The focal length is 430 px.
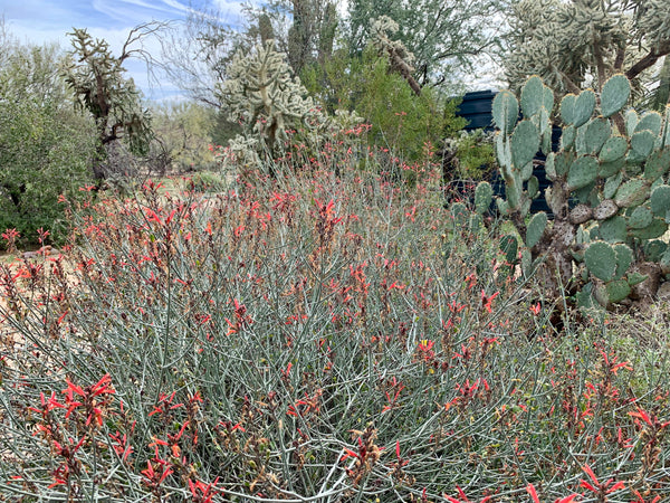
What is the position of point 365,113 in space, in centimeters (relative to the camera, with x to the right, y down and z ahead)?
(56, -253, 790)

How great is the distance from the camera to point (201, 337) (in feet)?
5.26

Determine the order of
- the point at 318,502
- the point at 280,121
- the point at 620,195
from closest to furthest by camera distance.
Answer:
the point at 318,502
the point at 620,195
the point at 280,121

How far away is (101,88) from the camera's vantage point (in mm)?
8680

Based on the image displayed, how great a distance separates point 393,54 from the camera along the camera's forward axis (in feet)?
33.6

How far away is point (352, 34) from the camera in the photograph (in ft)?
47.4

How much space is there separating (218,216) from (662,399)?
2.77 m

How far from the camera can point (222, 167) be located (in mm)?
5156

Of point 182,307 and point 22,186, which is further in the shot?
point 22,186

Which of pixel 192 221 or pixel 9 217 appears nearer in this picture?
pixel 192 221

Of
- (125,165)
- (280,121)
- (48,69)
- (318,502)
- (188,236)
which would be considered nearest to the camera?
(318,502)

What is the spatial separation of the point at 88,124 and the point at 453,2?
12.0 m

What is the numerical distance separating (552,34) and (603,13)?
82cm

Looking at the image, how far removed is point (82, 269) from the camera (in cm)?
229

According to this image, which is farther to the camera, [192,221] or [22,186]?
[22,186]

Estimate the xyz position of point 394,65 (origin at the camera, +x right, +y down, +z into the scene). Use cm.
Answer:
(145, -452, 1048)

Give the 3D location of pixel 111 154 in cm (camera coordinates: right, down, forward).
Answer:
(-457, -197, 880)

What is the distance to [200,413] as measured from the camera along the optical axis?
4.68ft

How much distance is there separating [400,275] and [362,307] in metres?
1.26

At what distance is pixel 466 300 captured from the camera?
7.17 ft

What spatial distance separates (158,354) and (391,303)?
1.12 meters

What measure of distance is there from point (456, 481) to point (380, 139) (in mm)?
6513

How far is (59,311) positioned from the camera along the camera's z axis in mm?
2381
